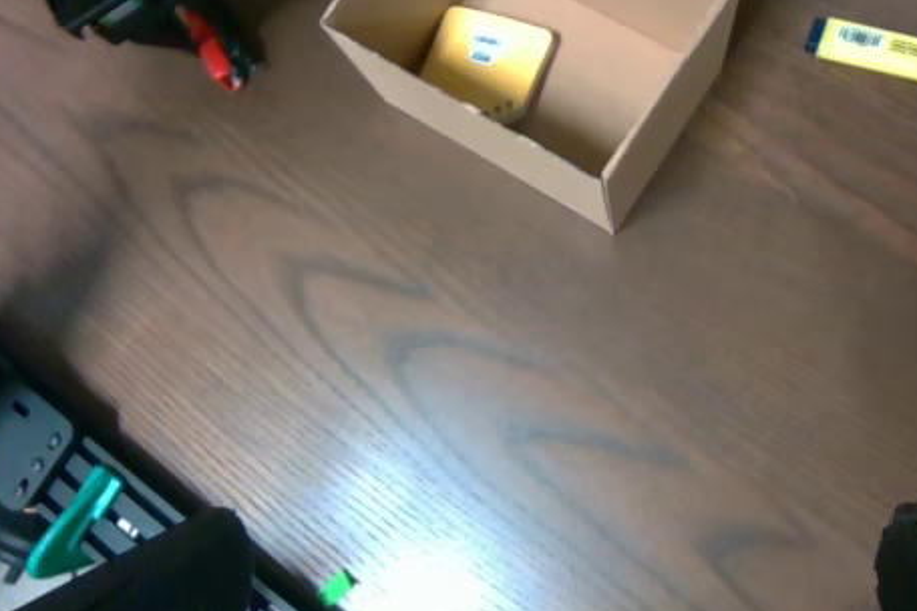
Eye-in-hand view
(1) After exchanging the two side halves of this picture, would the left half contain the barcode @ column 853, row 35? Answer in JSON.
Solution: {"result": "yes"}
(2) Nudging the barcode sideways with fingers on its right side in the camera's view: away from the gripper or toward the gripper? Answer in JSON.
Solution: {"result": "toward the gripper"}
